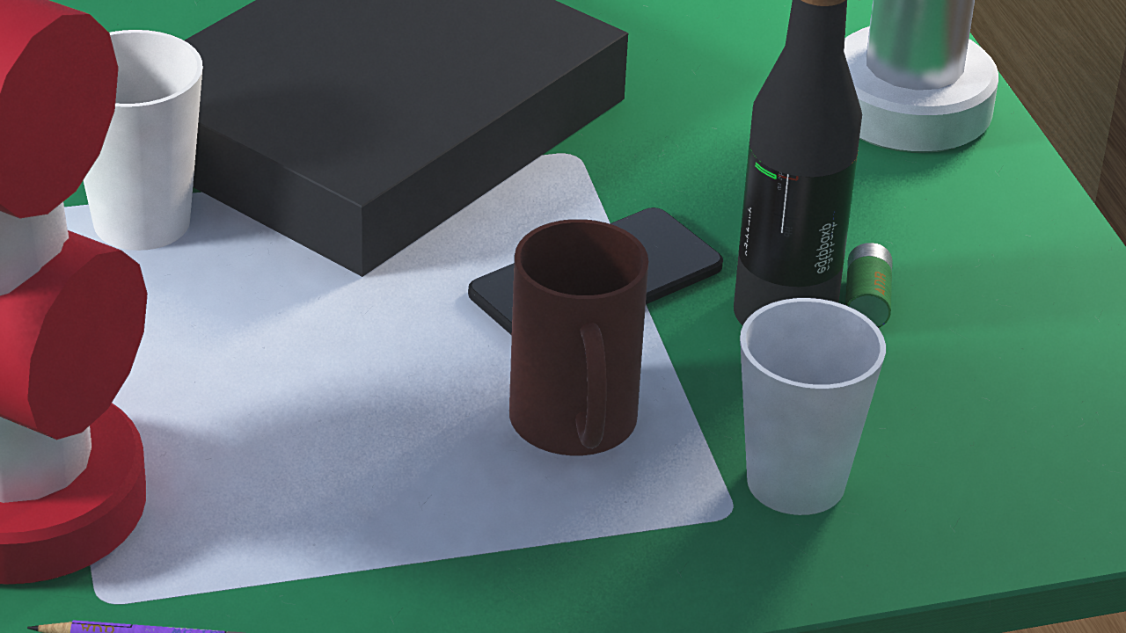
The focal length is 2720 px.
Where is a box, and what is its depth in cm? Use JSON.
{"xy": [390, 111], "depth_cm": 163.0}
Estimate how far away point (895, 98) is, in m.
1.693
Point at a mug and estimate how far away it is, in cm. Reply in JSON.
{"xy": [577, 336], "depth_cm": 141.5}
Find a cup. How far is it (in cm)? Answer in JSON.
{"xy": [148, 143], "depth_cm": 154.1}
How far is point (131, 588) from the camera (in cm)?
137.2
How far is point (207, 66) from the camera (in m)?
1.661
